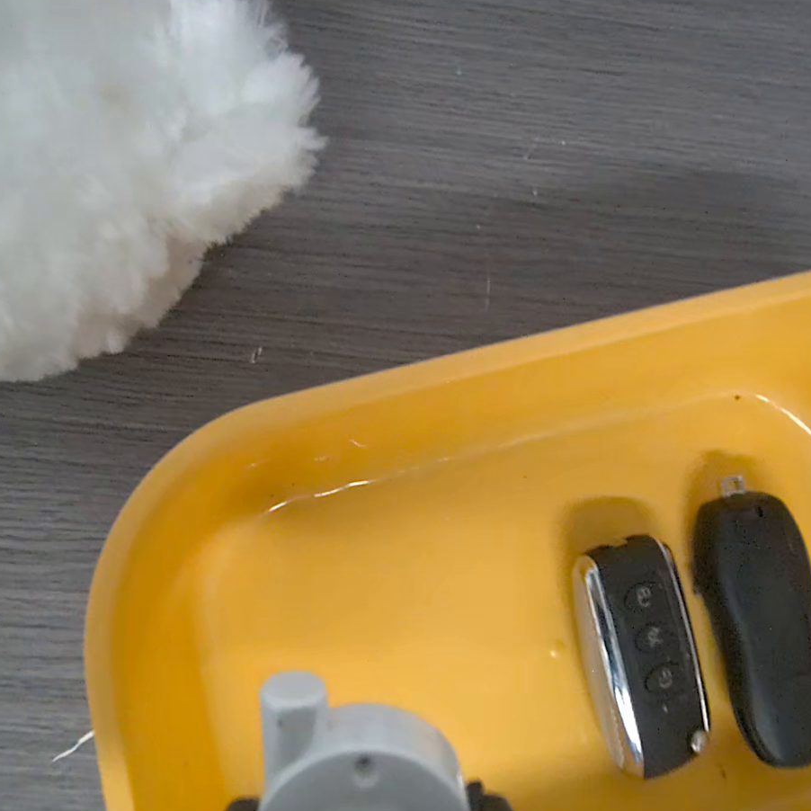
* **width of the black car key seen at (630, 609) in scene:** 33 millimeters
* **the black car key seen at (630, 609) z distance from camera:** 178 millimeters
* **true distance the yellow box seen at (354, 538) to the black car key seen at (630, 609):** 84 millimeters
